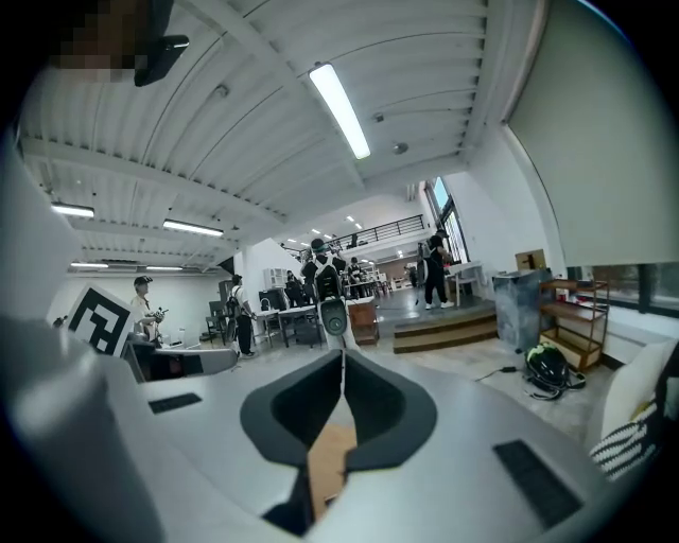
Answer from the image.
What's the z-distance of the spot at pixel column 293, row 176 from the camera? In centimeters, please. 220.8 centimeters
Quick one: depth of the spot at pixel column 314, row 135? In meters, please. 1.546 meters
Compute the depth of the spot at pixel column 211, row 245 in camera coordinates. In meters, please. 3.653 meters
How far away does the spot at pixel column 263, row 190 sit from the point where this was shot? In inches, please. 92.0 inches
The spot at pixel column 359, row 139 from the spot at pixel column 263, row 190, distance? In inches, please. 69.5 inches
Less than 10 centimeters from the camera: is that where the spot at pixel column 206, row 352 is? no
